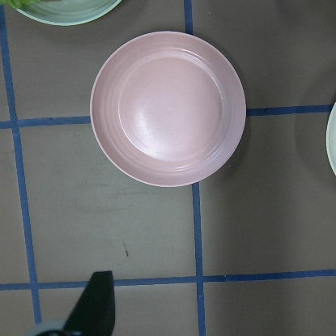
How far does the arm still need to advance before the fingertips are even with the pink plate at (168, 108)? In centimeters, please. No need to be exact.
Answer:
36 centimeters forward.
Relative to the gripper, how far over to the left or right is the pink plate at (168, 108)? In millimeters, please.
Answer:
Roughly 51 millimeters left.
